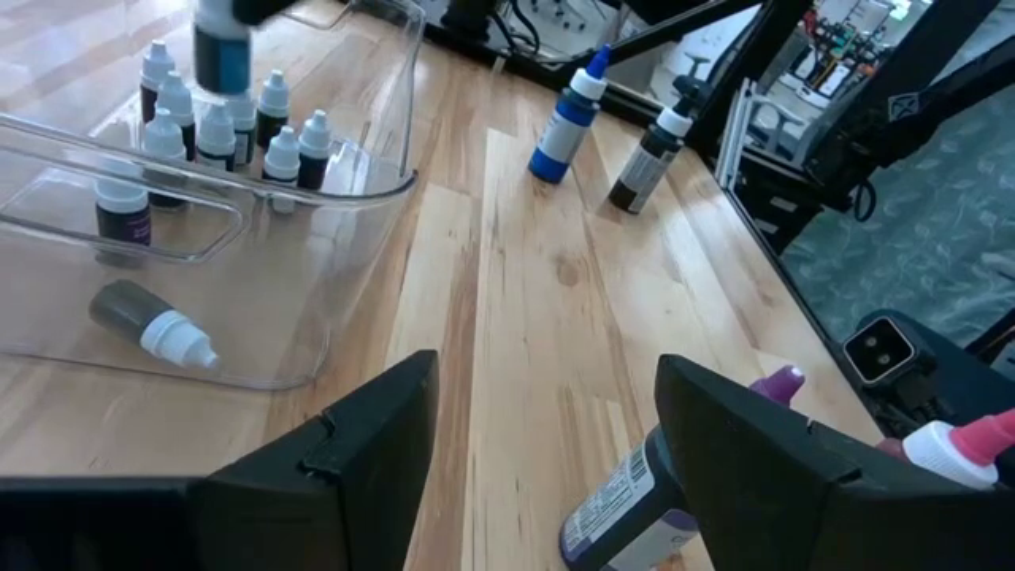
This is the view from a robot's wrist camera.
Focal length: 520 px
Question: If a hook dragged the white cap at (175, 340) horizontally until it reached the nearer side edge of the picture, would it move right or left?
Answer: left

Question: Would tapping the white cap at (175, 340) from the right move it closer to the middle of the image?
Answer: no

